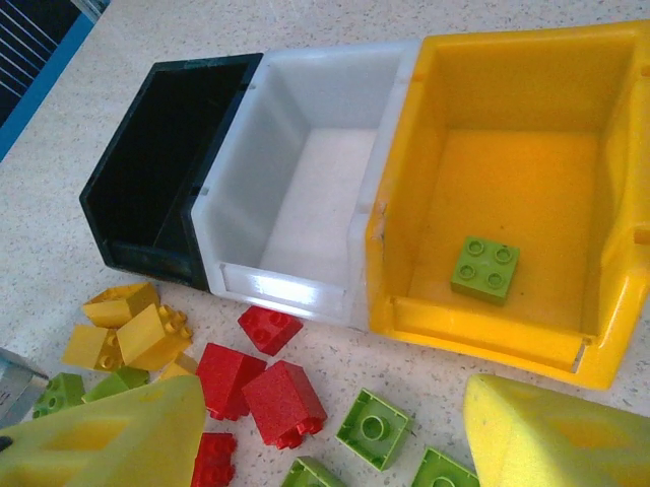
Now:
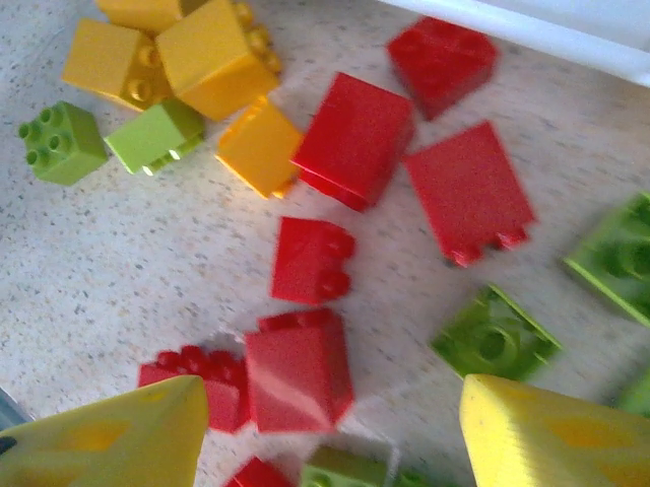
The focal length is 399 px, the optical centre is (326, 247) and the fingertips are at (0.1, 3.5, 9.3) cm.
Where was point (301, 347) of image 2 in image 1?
out of view
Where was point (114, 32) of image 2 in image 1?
[93, 330]
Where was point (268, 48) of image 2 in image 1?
[182, 324]
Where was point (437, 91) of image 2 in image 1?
[263, 343]
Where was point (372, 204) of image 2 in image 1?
[244, 414]
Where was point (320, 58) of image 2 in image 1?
[213, 325]
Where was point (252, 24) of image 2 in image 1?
[169, 316]
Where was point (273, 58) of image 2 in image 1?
[184, 331]
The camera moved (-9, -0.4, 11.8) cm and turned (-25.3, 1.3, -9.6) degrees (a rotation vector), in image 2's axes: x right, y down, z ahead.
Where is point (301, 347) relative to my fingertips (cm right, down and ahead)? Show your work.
Same point in image 1: out of view, so can't triangulate
Estimated depth: about 14.6 cm
Right of the camera = (x - centre x) * depth / focal length = (301 - 326) * 14.6 / 399 = -0.9 cm
Down from the camera = (y - centre y) * depth / focal length = (347 - 247) * 14.6 / 399 = 3.7 cm
Offset = (right, down, depth) - fingertips = (-0.9, 3.7, 14.6) - (0.1, 3.5, 9.3) = (-1.0, 0.2, 5.3) cm
Would closing now pinch that exact spot? no
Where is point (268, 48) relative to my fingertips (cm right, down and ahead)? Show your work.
Same point in image 1: (182, 324)
Lens distortion: small
Without the rotation = (182, 324) rotated by (25.3, -1.3, 9.6) degrees = (172, 118)
Disparity in x = 172 - 268 = -96 px
Pixels from centre = 172 - 326 = -154 px
Depth = (focal length * move right - pixels from centre * move ahead) / disparity = (399 * (-9) - (-154) * 11.8) / (-96) = (-3591 - (-1817.2)) / (-96) = -1773.8 / (-96) = 18.5 cm
Right of the camera = (x - centre x) * depth / focal length = (268 - 326) * 18.5 / 399 = -2.7 cm
Down from the camera = (y - centre y) * depth / focal length = (48 - 247) * 18.5 / 399 = -9.2 cm
Offset = (right, down, depth) - fingertips = (-2.7, -9.2, 18.5) - (0.1, 3.5, 9.3) = (-2.8, -12.7, 9.2) cm
Would closing now pinch that exact spot? no
